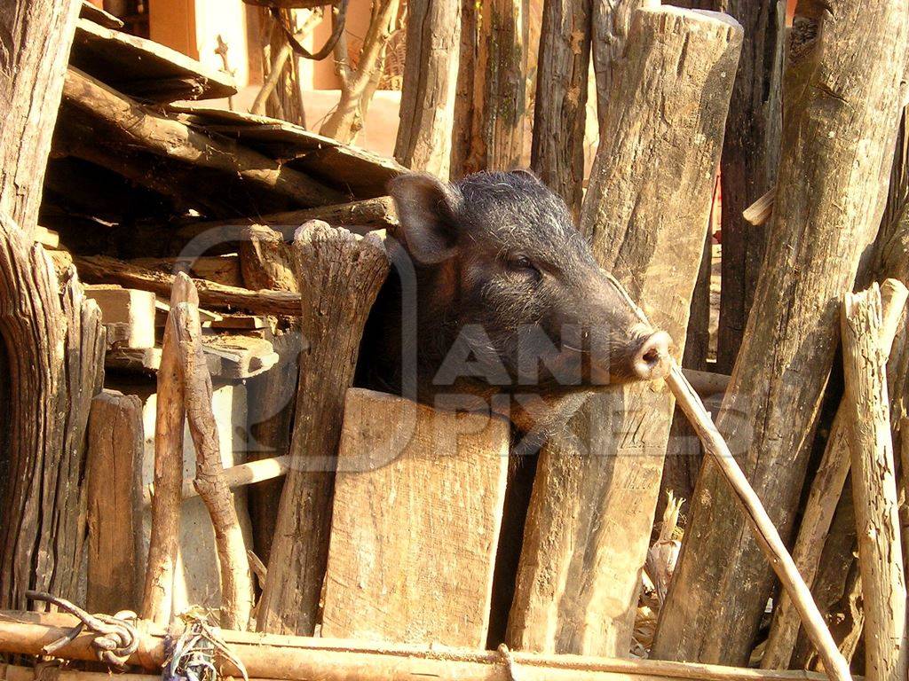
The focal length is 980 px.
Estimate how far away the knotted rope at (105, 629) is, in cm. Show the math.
Edge pixels: (26, 594), (137, 618)
Actual span ≈ 30.2 cm
Apparent span = √((137 − 26)² + (618 − 594)²) = 114 px
Depth = focal length × actual span ÷ apparent span = 980 × 30.2 ÷ 114 = 259.6 cm
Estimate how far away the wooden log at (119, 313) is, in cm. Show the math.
Edge pixels: (86, 295), (155, 295)
Actual span ≈ 25.8 cm
Apparent span = 155 − 86 = 69 px
Depth = focal length × actual span ÷ apparent span = 980 × 25.8 ÷ 69 = 366.4 cm
